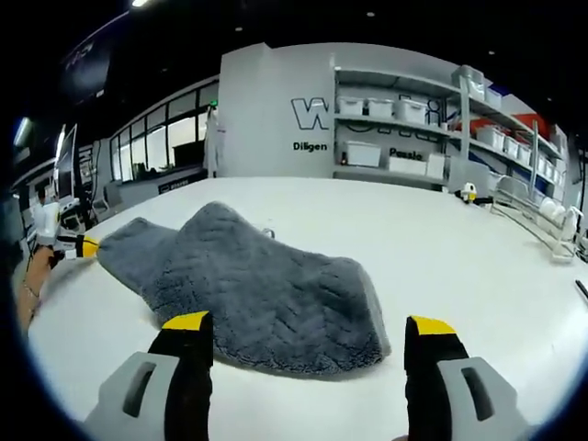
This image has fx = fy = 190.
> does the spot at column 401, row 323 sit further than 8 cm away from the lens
Yep
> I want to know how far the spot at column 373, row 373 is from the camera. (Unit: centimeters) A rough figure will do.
Roughly 12 cm
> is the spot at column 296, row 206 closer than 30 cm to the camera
Nope
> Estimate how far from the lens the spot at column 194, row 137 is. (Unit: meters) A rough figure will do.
Roughly 3.14 m
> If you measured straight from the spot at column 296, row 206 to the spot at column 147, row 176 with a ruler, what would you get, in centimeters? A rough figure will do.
Roughly 237 cm
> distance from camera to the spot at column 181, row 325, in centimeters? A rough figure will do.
Roughly 8 cm
